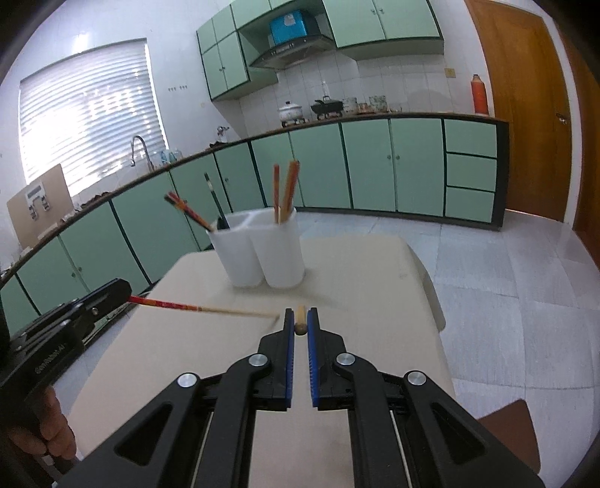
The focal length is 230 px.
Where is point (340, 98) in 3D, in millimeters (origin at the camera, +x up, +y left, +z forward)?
(1489, -381, 1790)

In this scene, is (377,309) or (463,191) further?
(463,191)

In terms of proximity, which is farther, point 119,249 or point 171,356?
point 119,249

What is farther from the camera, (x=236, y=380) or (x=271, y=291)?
(x=271, y=291)

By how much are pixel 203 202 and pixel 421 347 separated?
70.87 inches

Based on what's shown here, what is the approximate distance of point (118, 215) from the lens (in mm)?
1156

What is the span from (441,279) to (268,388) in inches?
46.66

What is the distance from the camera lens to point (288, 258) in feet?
1.209

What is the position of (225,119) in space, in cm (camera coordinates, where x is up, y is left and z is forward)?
(160.8, 88.0, 226.6)

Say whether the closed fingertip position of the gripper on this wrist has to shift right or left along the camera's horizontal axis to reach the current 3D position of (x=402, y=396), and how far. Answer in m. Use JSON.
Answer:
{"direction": "right", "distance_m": 0.034}

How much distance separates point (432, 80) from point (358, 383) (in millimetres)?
2185

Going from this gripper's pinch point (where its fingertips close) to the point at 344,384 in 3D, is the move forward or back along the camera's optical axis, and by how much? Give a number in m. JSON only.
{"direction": "back", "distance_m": 0.058}

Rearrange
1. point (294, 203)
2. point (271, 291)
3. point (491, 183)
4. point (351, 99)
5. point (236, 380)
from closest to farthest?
point (236, 380)
point (271, 291)
point (491, 183)
point (351, 99)
point (294, 203)

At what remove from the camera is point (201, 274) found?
49.7cm

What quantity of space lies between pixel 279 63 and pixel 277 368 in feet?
8.149

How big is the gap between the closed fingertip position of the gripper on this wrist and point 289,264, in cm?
24.7

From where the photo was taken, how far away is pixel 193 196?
5.244ft

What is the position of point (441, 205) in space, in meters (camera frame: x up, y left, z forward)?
(0.352, -0.992, 1.376)

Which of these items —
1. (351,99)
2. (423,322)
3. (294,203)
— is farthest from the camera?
(294,203)

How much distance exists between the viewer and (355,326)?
29.8 centimetres

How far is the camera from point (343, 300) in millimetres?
344

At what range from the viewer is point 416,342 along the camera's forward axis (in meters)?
0.247

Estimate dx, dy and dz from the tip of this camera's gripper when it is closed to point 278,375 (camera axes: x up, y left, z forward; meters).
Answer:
(-0.006, 0.009, -0.056)

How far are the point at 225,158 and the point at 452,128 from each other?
5.829 ft

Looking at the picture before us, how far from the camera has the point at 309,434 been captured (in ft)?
0.595

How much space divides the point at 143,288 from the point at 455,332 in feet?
6.150

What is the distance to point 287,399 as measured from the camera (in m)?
0.066
